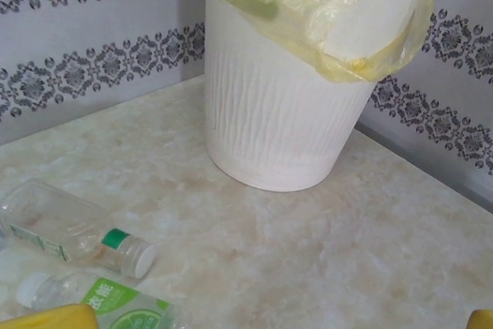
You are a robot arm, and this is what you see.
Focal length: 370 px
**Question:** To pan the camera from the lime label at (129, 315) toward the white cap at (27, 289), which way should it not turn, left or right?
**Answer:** Right.

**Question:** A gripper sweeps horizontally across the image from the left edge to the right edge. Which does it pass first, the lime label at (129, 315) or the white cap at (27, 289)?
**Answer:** The white cap.

